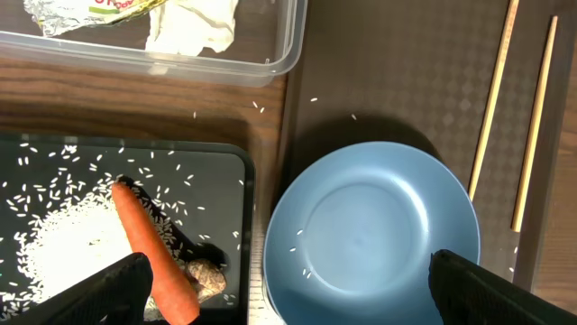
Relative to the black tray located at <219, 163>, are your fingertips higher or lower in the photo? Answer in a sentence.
In the photo, the fingertips appear lower than the black tray located at <219, 163>.
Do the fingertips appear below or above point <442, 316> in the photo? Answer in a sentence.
In the photo, the fingertips are above point <442, 316>.
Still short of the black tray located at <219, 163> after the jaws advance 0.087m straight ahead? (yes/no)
Yes
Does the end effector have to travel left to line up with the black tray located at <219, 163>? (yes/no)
Yes
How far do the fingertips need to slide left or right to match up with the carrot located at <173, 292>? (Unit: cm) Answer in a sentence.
The lateral move that lines the hand up with the carrot located at <173, 292> is 9.7cm left.
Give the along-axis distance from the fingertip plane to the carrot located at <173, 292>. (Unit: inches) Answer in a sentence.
The axial distance from the jaws to the carrot located at <173, 292> is 3.9in.
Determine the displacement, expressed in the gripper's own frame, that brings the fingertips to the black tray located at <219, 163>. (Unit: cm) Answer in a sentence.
In gripper coordinates, the offset from the fingertips to the black tray located at <219, 163> is 6.9cm left, 5.4cm down and 18.5cm forward.
